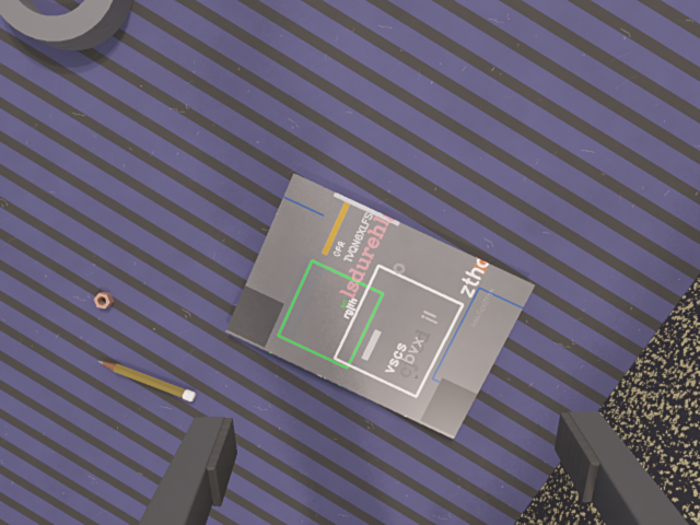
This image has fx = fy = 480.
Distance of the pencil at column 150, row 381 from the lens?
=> 43.3 cm
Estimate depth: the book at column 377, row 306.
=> 40.5 cm
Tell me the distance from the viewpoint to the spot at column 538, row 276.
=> 40.3 cm
